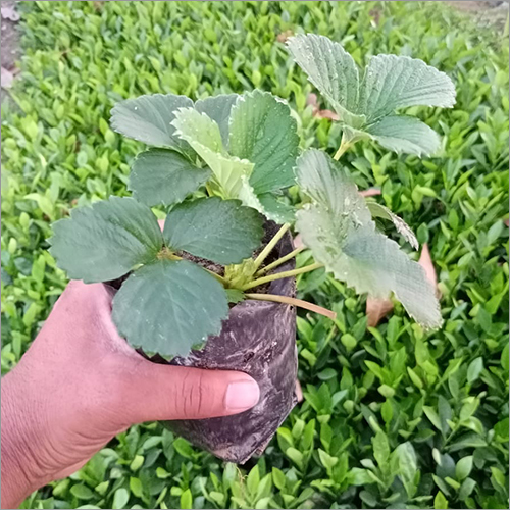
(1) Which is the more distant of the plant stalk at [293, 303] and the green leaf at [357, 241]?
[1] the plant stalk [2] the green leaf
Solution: [1]
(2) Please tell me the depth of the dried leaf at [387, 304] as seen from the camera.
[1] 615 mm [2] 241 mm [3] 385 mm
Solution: [1]
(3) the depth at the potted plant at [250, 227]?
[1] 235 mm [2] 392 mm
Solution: [2]
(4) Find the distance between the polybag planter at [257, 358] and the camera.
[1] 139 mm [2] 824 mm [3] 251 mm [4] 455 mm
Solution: [4]
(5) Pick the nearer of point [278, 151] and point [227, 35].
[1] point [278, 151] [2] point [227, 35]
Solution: [1]
